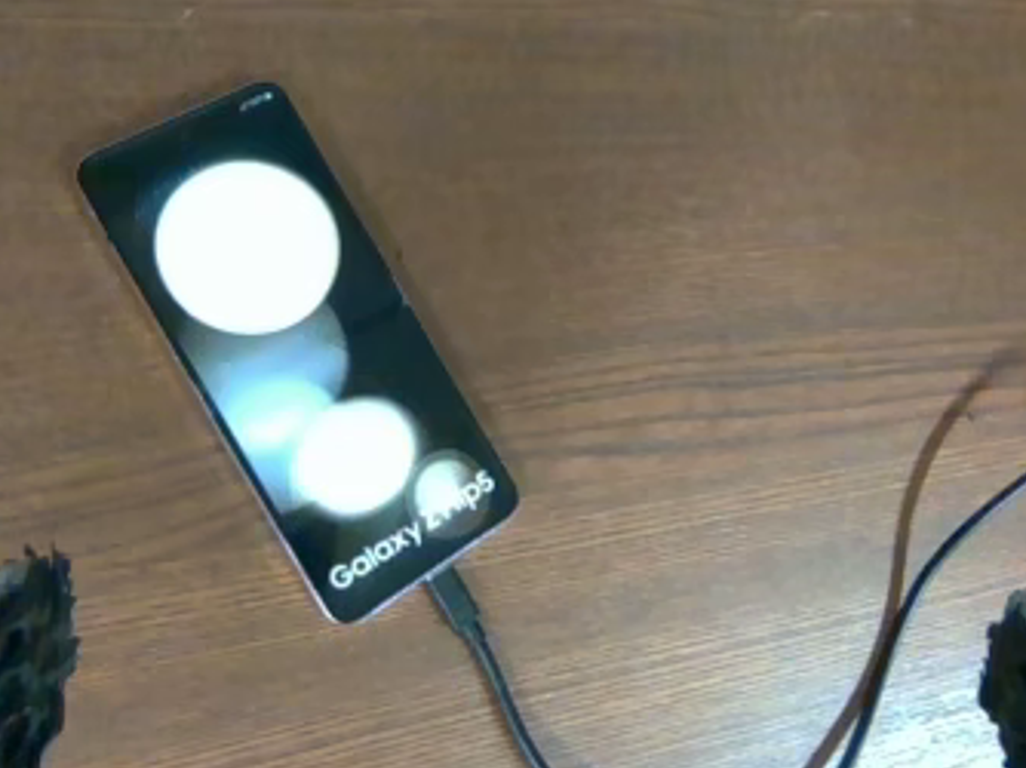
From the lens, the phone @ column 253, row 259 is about 31cm away.
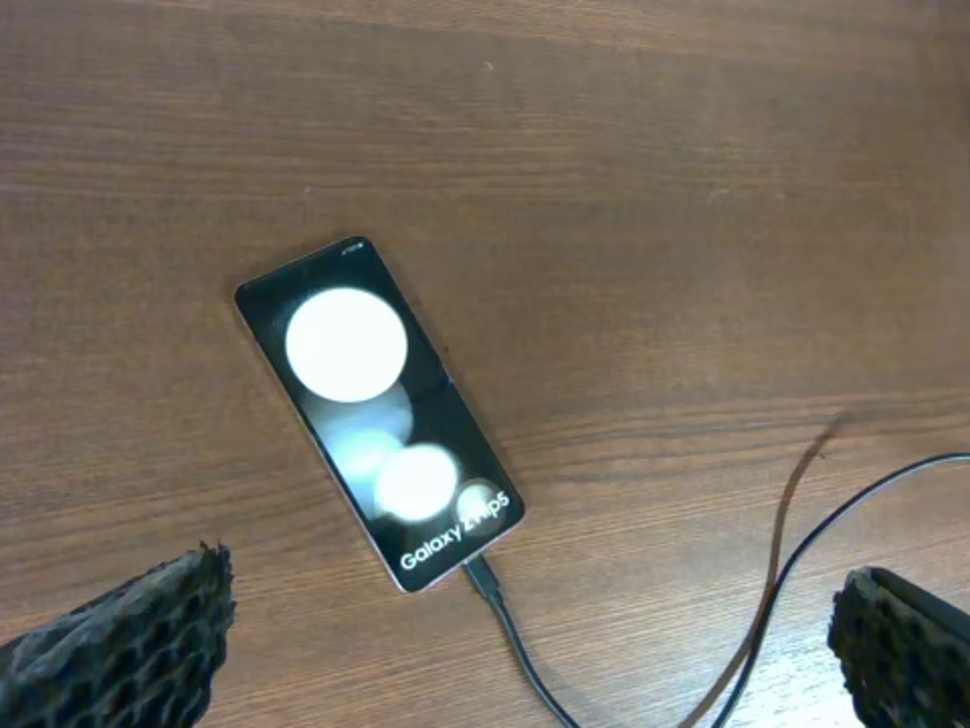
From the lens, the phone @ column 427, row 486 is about 31cm away.
